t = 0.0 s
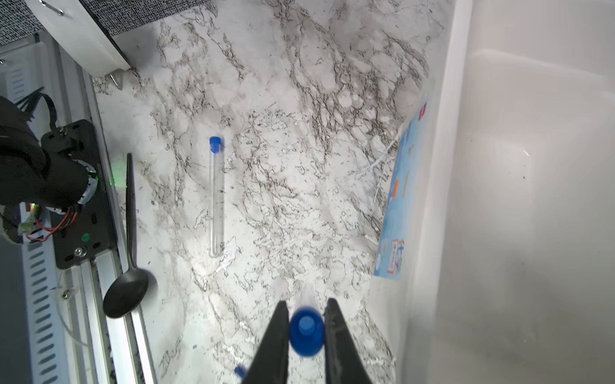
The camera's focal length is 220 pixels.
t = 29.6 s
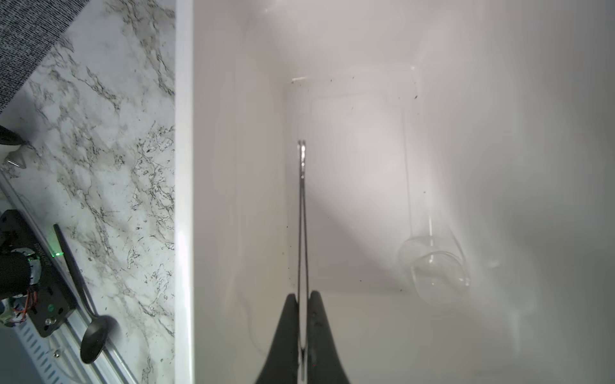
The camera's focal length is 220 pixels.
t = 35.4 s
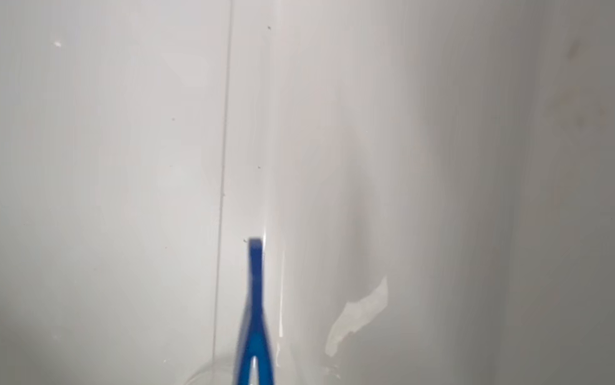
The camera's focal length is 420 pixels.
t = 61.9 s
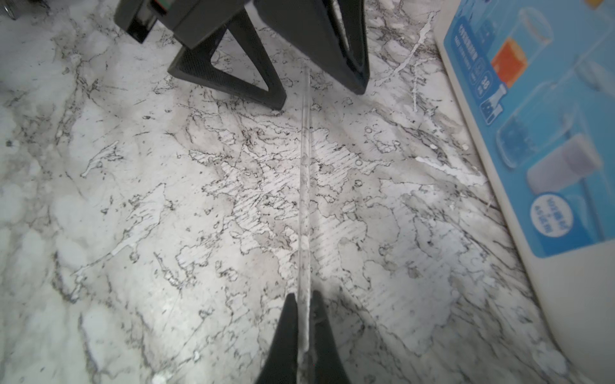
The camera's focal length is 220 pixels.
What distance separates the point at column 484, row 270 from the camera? ~11.8 centimeters.
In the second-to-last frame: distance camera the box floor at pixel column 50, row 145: ~15.7 centimeters.
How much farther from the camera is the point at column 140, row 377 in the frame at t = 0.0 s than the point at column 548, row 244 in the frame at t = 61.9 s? 16.0 centimeters.
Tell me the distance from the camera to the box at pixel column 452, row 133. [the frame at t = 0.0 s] ~15.0 centimeters.
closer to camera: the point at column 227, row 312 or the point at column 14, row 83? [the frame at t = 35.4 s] The point at column 14, row 83.
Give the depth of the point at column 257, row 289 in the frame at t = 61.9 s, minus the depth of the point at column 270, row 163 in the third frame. -8.2 centimeters.
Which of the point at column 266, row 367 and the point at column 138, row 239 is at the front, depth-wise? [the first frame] The point at column 266, row 367.
